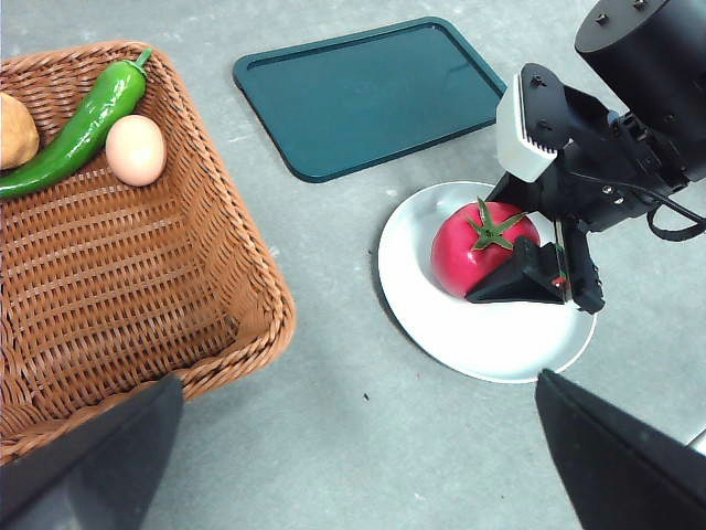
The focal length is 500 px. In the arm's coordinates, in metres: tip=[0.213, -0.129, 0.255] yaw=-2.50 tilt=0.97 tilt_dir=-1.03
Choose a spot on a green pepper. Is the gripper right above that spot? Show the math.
Green pepper: pixel (76, 122)
Where the gripper would land: (311, 528)
Offset right in the image ≈ -0.195 m
Offset up in the image ≈ 0.263 m
Image right, in the arm's axes = (cos(yaw), sin(yaw)) = (cos(-2.50), sin(-2.50)) = (-0.801, -0.598)
Image up, in the arm's axes = (-sin(yaw), cos(yaw)) = (0.598, -0.801)
Move = offset right × image right + offset up × image up = -0.195 × (-0.801, -0.598) + 0.263 × (0.598, -0.801) = (0.313, -0.094) m
Goal = tip + move = (0.213, -0.129) + (0.313, -0.094) = (0.526, -0.223) m
Length of the move = √(0.313² + (-0.094)²) = 0.327 m
Lined up (within 0.02 m)? 0.327 ≥ 0.02, so no
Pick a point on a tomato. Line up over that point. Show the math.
Tomato: pixel (468, 250)
Where the gripper would land: (311, 528)
Offset right in the image ≈ 0.101 m
Offset up in the image ≈ 0.173 m
Image right, in the arm's axes = (cos(yaw), sin(yaw)) = (cos(-2.50), sin(-2.50)) = (-0.801, -0.598)
Image up, in the arm's axes = (-sin(yaw), cos(yaw)) = (0.598, -0.801)
Move = offset right × image right + offset up × image up = 0.101 × (-0.801, -0.598) + 0.173 × (0.598, -0.801) = (0.023, -0.199) m
Goal = tip + move = (0.213, -0.129) + (0.023, -0.199) = (0.236, -0.328) m
Length of the move = √(0.023² + (-0.199)²) = 0.200 m
Lined up already (within 0.02 m)? 0.200 ≥ 0.02, so no
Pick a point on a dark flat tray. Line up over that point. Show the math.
Dark flat tray: pixel (376, 93)
Where the gripper would land: (311, 528)
Offset right in the image ≈ 0.045 m
Offset up in the image ≈ 0.397 m
Image right, in the arm's axes = (cos(yaw), sin(yaw)) = (cos(-2.50), sin(-2.50)) = (-0.801, -0.598)
Image up, in the arm's axes = (-sin(yaw), cos(yaw)) = (0.598, -0.801)
Move = offset right × image right + offset up × image up = 0.045 × (-0.801, -0.598) + 0.397 × (0.598, -0.801) = (0.201, -0.345) m
Goal = tip + move = (0.213, -0.129) + (0.201, -0.345) = (0.414, -0.474) m
Length of the move = √(0.201² + (-0.345)²) = 0.399 m
Lined up already (within 0.02 m)? 0.399 ≥ 0.02, so no
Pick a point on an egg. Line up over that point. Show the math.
Egg: pixel (136, 150)
Where the gripper would land: (311, 528)
Offset right in the image ≈ -0.146 m
Offset up in the image ≈ 0.239 m
Image right, in the arm's axes = (cos(yaw), sin(yaw)) = (cos(-2.50), sin(-2.50)) = (-0.801, -0.598)
Image up, in the arm's axes = (-sin(yaw), cos(yaw)) = (0.598, -0.801)
Move = offset right × image right + offset up × image up = -0.146 × (-0.801, -0.598) + 0.239 × (0.598, -0.801) = (0.260, -0.104) m
Goal = tip + move = (0.213, -0.129) + (0.260, -0.104) = (0.473, -0.233) m
Length of the move = √(0.260² + (-0.104)²) = 0.280 m
Lined up already (within 0.02 m)? 0.280 ≥ 0.02, so no
